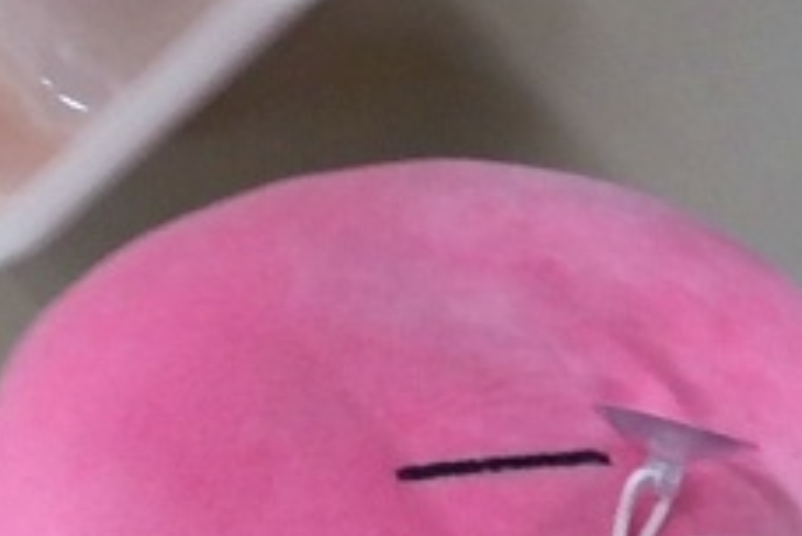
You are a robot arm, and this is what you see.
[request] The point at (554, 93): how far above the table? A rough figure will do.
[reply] 0 in
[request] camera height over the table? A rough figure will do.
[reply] 21 in
